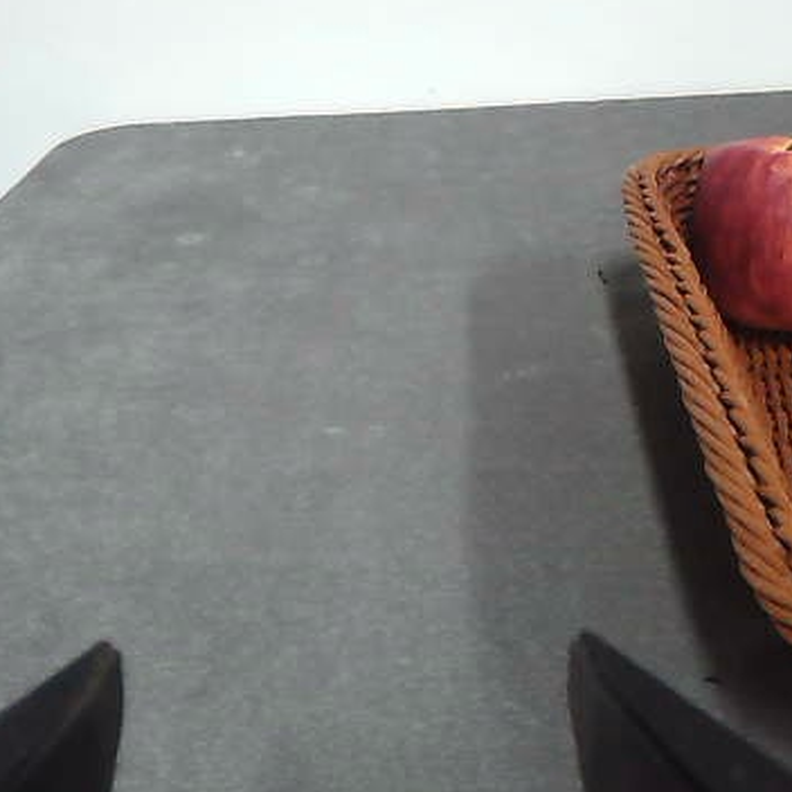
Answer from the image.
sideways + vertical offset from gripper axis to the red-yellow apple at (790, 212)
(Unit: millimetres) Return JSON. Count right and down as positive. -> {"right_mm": 151, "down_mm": -15}
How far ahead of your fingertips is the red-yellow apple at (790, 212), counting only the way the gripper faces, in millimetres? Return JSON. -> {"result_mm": 251}
